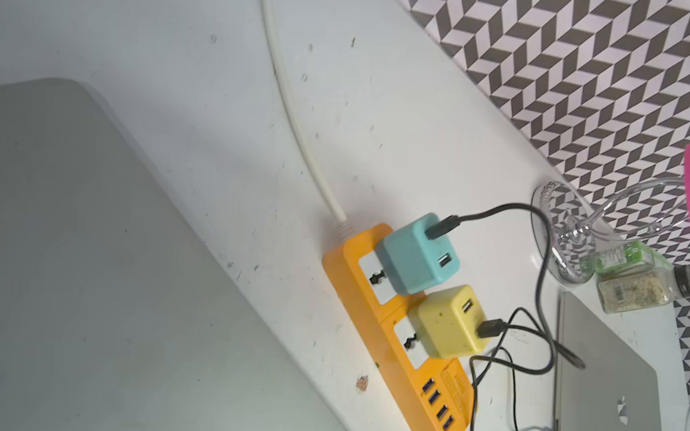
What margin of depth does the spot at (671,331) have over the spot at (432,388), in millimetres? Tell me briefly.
386 mm behind.

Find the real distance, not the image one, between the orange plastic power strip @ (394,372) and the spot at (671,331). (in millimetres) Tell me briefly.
Roughly 798 mm in a straight line.

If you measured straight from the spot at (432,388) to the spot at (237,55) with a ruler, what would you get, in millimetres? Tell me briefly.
About 286 mm apart.

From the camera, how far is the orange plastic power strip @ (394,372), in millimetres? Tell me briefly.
Depth: 240 mm.

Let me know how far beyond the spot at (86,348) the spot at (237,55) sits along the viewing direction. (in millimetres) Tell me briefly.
Something like 115 mm.

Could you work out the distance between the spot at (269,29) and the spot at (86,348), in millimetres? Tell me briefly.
Best guess: 262 mm.

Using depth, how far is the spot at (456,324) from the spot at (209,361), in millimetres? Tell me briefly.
roughly 155 mm

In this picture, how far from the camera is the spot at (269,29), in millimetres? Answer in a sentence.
Its depth is about 322 mm.

